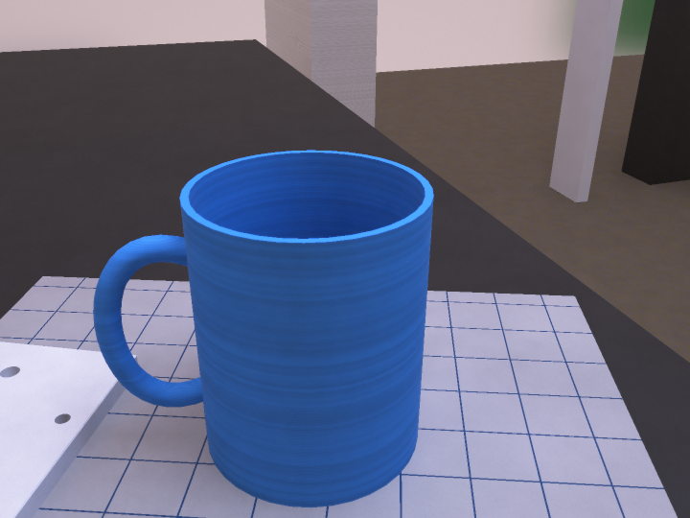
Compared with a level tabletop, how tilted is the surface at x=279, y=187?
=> 90 deg.
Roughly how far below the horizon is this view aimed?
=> 27 deg.
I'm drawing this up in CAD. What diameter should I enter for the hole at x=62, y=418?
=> 7 mm.
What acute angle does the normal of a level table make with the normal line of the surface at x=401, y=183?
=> 90 deg.
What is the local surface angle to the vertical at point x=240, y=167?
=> 1 deg.
